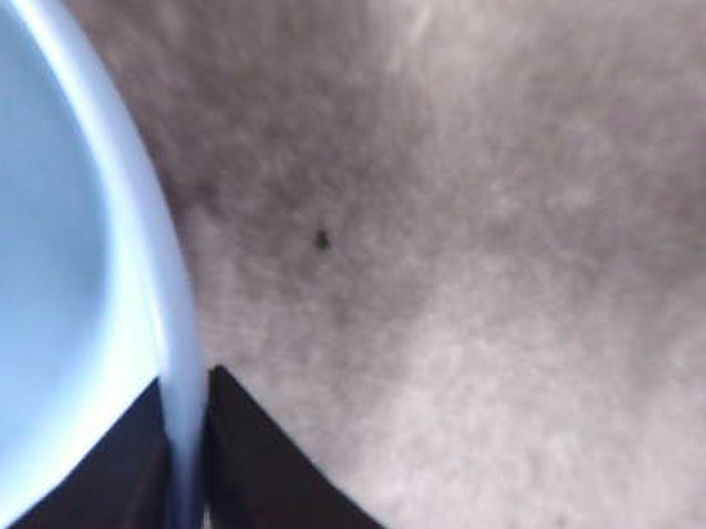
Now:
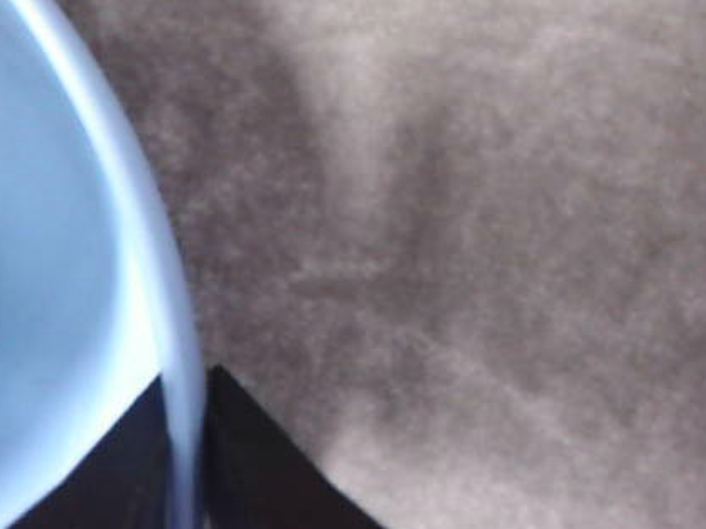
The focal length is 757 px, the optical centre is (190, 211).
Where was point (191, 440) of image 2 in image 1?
moved
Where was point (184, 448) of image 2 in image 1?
moved
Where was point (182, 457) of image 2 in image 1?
moved
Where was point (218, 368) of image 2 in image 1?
on the gripper
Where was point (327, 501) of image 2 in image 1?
on the gripper
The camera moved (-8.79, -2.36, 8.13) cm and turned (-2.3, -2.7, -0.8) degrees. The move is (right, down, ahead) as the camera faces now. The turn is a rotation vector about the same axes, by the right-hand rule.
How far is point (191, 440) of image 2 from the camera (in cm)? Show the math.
In image 1: it moved, so can't triangulate
Depth by eye ≈ 10.1 cm
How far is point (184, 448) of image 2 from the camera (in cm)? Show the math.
In image 1: it moved, so can't triangulate
Depth by eye ≈ 10.1 cm
